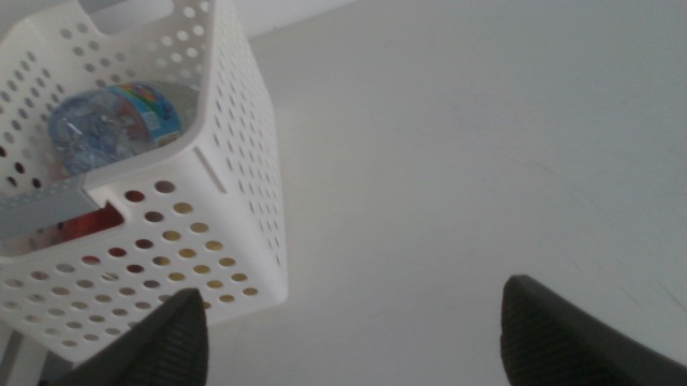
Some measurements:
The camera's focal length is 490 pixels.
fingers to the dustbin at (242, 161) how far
It's 176 mm.
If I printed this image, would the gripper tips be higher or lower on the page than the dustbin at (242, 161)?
The gripper tips are lower in the image.
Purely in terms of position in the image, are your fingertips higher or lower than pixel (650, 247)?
The fingertips are lower in the image.
